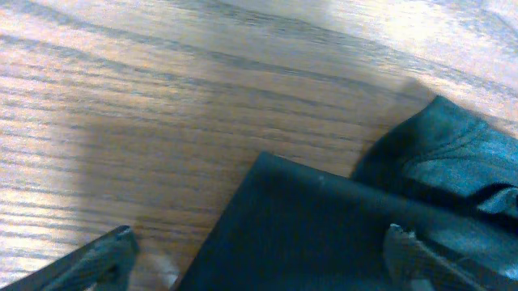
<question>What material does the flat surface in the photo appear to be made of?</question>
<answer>Wood, or a wood-grain finish</answer>
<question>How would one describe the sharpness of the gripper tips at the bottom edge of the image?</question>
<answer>Blurry and out of focus</answer>
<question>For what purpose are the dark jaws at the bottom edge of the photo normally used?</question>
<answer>Gripping and holding objects</answer>
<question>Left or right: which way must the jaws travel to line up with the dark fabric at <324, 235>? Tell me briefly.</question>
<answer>Going by the photo, right.</answer>
